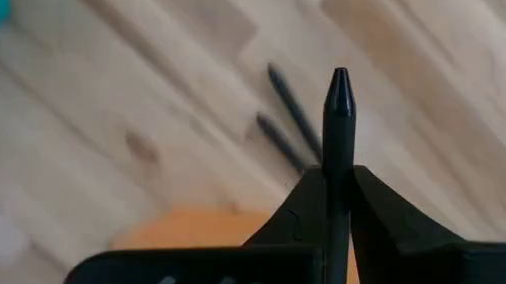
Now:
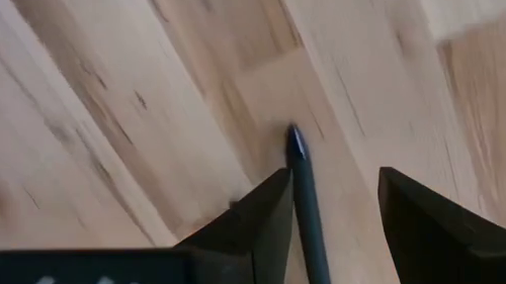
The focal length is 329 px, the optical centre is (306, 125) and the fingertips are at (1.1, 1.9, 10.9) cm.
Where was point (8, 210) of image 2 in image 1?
[159, 162]
